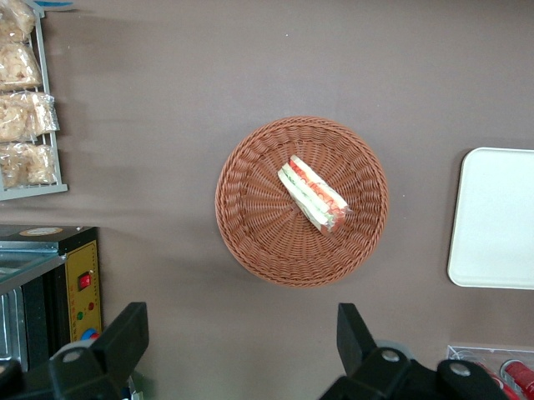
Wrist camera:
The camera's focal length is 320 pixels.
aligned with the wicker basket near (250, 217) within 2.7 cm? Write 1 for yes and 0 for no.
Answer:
0
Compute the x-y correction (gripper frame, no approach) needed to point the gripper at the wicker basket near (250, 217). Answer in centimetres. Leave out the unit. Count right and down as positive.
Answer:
(-1.9, 4.3)
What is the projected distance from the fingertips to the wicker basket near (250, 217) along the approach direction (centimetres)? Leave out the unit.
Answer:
42.9
